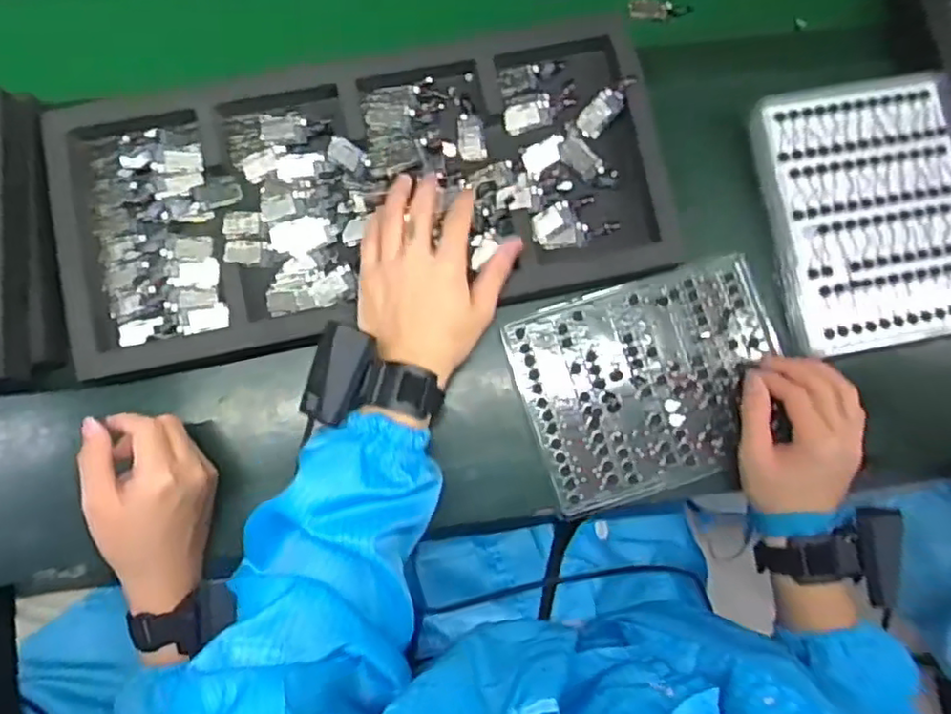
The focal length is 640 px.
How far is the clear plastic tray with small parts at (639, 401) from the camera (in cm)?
54.0
